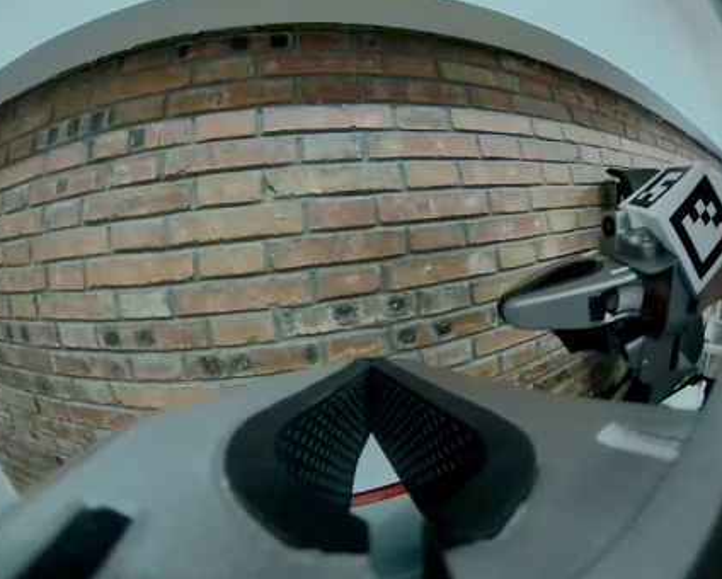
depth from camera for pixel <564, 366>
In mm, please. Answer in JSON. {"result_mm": 599}
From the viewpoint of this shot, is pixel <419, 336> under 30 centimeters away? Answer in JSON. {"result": false}
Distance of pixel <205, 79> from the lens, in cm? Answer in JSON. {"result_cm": 31.6}
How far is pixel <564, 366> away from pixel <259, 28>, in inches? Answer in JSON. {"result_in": 42.2}
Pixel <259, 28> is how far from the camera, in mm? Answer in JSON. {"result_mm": 309}
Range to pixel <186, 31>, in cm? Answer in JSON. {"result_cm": 24.4}
